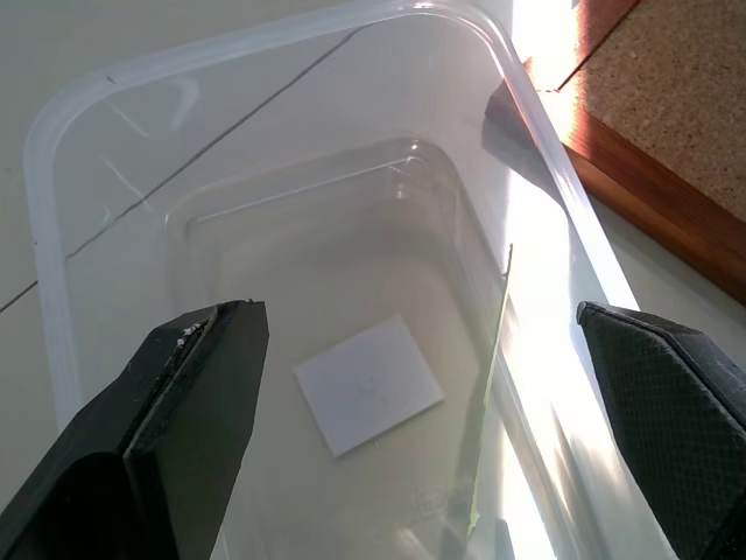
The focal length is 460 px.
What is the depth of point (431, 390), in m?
0.158
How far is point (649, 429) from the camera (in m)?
0.075
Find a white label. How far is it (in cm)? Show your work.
Position in the image: (367, 385)
Edge pixels: (311, 414), (422, 355)
Apparent size = √((422 − 311)² + (414 − 355)²) = 126 px
Actual size ≈ 4.3 cm
Depth = focal length × actual size / apparent size = 460 × 4.3 / 126 = 15.7 cm
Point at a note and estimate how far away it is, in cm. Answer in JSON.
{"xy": [491, 370], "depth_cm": 16.0}
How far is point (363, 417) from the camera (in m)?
0.155
